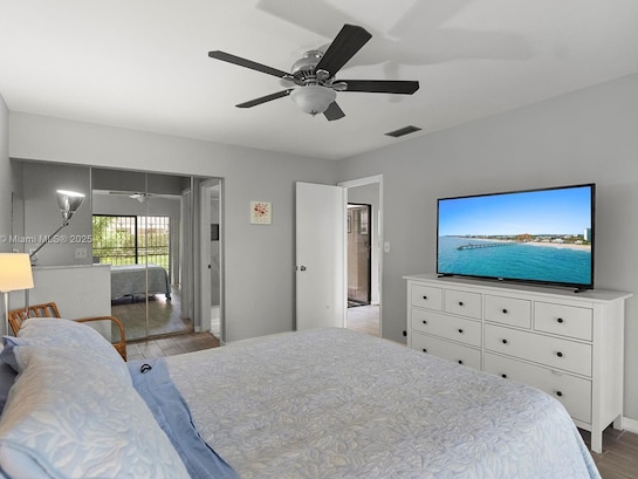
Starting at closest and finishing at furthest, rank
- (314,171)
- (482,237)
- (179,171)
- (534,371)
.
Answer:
(534,371) → (482,237) → (179,171) → (314,171)

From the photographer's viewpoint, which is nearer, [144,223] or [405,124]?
[405,124]

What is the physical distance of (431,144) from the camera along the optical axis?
4.00 metres

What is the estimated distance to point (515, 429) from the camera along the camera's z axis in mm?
1263

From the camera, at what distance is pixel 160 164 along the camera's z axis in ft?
13.1

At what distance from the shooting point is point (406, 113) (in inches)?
131

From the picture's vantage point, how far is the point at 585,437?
247 centimetres

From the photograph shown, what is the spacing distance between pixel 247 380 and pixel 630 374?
2.70 meters

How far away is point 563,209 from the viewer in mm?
2678

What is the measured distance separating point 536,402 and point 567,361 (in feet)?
4.22

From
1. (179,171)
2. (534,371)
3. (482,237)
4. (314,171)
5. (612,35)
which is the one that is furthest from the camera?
(314,171)

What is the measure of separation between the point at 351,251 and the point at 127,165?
4802 mm

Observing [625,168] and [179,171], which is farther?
[179,171]

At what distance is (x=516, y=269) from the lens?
9.77 ft

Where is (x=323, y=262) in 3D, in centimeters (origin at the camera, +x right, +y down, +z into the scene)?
(6, 33, 509)

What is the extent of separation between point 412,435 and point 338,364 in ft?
2.29

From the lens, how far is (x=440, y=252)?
11.9ft

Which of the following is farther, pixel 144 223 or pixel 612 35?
pixel 144 223

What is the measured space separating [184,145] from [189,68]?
1.80 metres

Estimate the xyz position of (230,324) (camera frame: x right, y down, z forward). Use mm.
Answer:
(-1098, 1052, 4426)

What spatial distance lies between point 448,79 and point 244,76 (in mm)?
1481

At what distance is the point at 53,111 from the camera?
330 cm

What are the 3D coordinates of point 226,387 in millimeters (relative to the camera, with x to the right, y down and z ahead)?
(-415, 660, 1608)
